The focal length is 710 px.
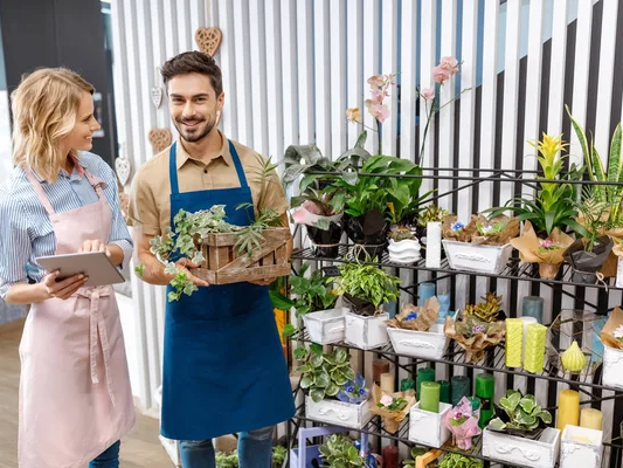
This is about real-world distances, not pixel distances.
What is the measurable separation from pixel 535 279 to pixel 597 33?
2.93ft

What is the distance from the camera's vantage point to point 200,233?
7.09 ft

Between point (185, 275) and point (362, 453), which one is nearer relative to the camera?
point (185, 275)

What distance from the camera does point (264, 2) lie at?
301 cm

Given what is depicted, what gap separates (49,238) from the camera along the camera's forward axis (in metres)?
2.19

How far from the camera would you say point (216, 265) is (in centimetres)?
219

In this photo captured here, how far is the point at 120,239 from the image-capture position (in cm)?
239

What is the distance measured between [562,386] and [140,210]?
5.60 ft

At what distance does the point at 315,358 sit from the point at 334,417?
240mm

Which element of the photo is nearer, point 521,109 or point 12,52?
point 521,109

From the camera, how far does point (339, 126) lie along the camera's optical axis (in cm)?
292

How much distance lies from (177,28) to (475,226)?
1.71 meters

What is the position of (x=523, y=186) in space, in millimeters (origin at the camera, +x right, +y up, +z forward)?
(788, 176, 2629)

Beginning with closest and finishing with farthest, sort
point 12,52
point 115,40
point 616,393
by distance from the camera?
1. point 616,393
2. point 115,40
3. point 12,52

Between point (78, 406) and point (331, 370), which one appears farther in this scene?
point (331, 370)

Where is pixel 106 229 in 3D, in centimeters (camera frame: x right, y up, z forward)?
(-67, 1, 234)

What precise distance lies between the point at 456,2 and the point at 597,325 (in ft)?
4.17

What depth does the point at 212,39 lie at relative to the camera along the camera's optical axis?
3115mm

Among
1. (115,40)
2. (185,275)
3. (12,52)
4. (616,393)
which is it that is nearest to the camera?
(185,275)

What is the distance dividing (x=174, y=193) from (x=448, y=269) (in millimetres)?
984

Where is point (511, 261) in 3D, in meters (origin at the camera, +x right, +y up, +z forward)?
(0.74, -0.10, 2.60)

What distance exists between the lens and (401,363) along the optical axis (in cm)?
300

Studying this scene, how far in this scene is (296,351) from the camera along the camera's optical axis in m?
2.83
